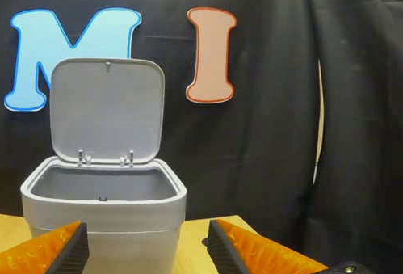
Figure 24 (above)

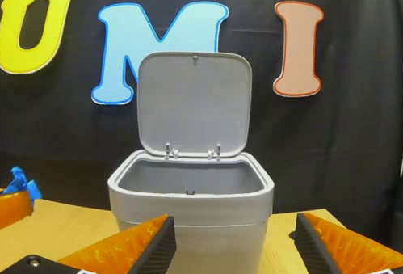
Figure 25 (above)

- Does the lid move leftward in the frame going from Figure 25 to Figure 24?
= yes
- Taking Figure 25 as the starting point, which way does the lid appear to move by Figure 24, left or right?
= left
